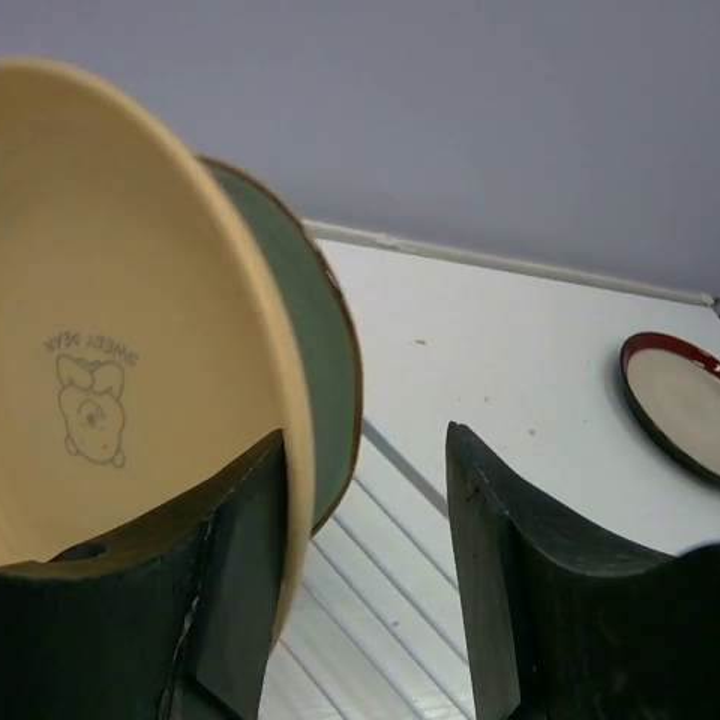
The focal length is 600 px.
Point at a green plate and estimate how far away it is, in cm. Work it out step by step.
Position in the image: (311, 339)
Endpoints: (259, 182), (349, 483)
Apparent size = √((349 - 259)² + (483 - 182)²) = 314 px
Real size ≈ 13.1 cm
Distance = focal length · real size / apparent size = 600 · 13.1 / 314 = 25.0 cm
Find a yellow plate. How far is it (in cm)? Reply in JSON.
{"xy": [59, 345], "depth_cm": 19.4}
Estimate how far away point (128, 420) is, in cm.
18.5
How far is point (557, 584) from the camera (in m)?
0.057
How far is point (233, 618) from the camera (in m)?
0.093
